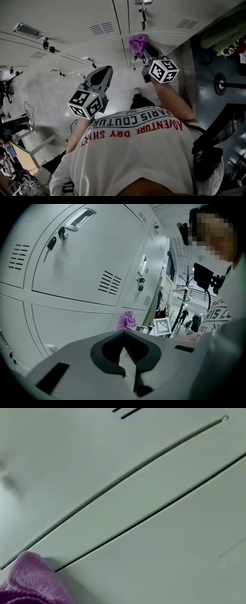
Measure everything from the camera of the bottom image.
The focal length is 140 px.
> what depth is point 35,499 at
approximately 10.8 cm
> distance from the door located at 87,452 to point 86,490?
approximately 3.3 cm
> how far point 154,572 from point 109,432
approximately 11.3 cm
